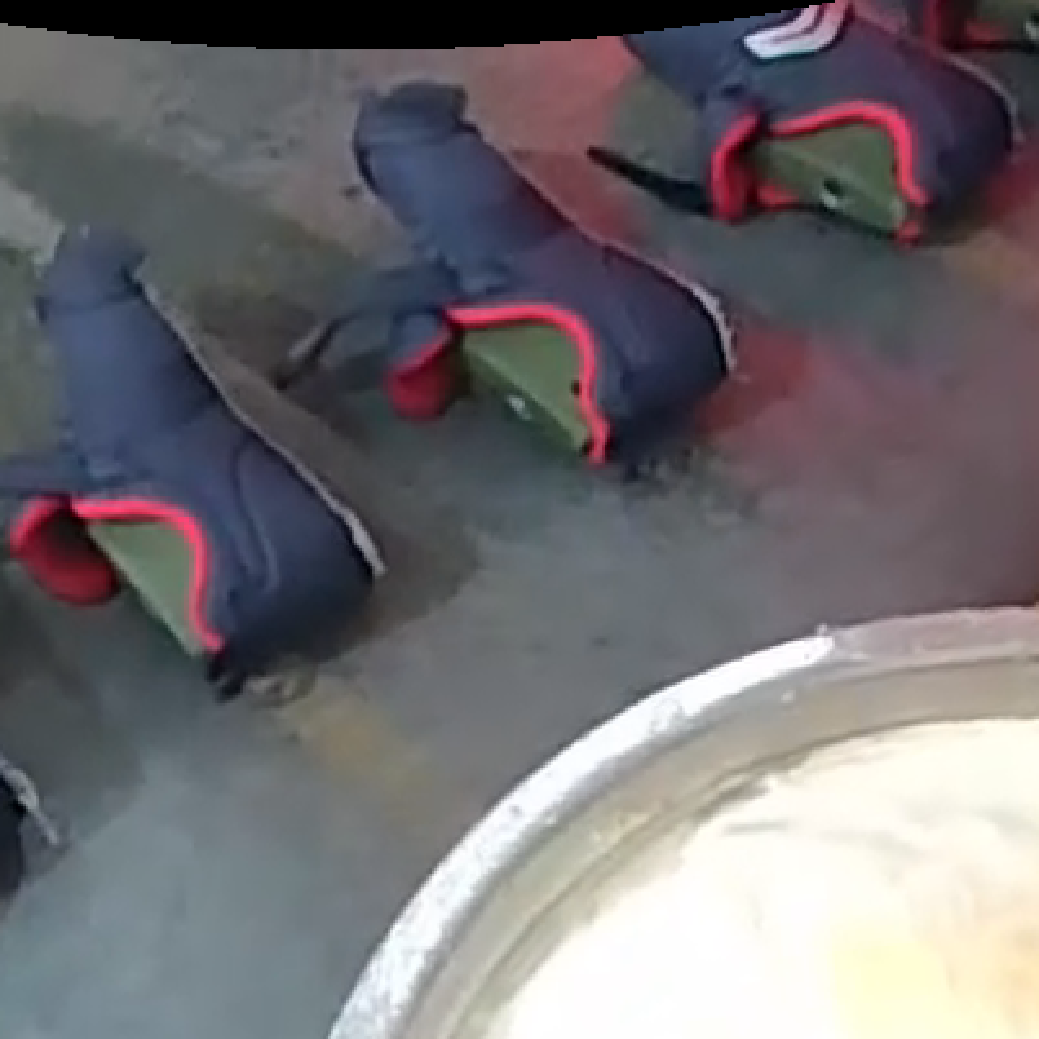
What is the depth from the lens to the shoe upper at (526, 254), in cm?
77.2
